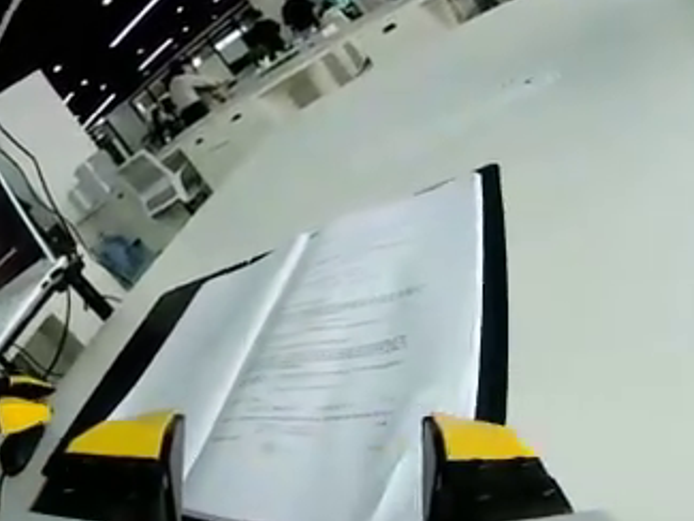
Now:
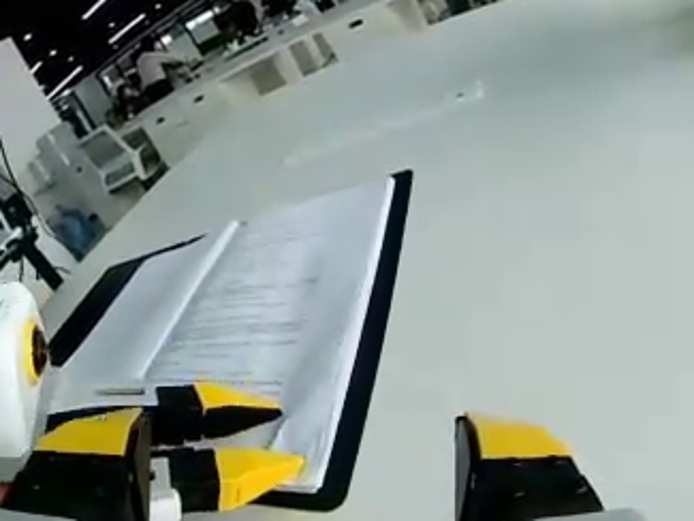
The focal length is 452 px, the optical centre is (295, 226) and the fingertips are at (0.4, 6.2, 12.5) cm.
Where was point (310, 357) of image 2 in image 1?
[421, 380]
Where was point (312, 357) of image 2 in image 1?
[424, 380]
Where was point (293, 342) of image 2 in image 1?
[397, 364]
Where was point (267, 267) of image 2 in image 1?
[352, 282]
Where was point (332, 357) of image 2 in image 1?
[448, 379]
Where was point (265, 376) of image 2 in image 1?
[369, 407]
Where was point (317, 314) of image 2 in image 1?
[420, 331]
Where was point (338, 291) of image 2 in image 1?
[441, 303]
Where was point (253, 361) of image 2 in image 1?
[351, 391]
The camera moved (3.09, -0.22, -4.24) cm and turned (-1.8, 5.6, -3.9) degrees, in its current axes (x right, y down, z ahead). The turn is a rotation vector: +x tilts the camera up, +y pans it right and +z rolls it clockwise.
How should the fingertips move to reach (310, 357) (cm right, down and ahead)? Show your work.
Match in image 1: (421, 380)
Lens distortion: too large to triangulate
Estimated depth ~ 26.9 cm
Right of the camera ~ 0.9 cm
Down from the camera ~ 8.0 cm
Offset = (right, down, depth) - fingertips = (0.9, 8.0, 26.9) - (0.4, 6.2, 12.5) = (0.5, 1.8, 14.4) cm
Is that point where the fingertips would close? no
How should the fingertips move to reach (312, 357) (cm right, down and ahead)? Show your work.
Match in image 1: (424, 380)
Lens distortion: too large to triangulate
Estimated depth ~ 26.5 cm
Right of the camera ~ 1.0 cm
Down from the camera ~ 7.9 cm
Offset = (right, down, depth) - fingertips = (1.0, 7.9, 26.5) - (0.4, 6.2, 12.5) = (0.6, 1.7, 14.0) cm
Is that point where the fingertips would close? no
